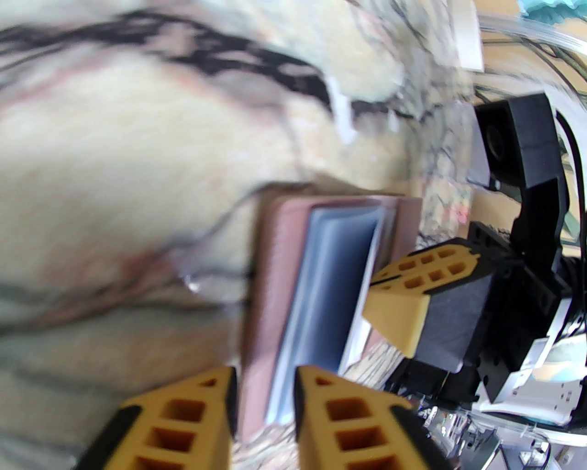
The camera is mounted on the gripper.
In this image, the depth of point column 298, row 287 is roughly 0.10 m.
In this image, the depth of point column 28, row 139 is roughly 0.04 m.
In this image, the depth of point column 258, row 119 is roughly 0.08 m.
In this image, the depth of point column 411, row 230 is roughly 0.18 m.
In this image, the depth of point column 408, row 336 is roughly 0.12 m.
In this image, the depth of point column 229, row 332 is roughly 0.09 m.
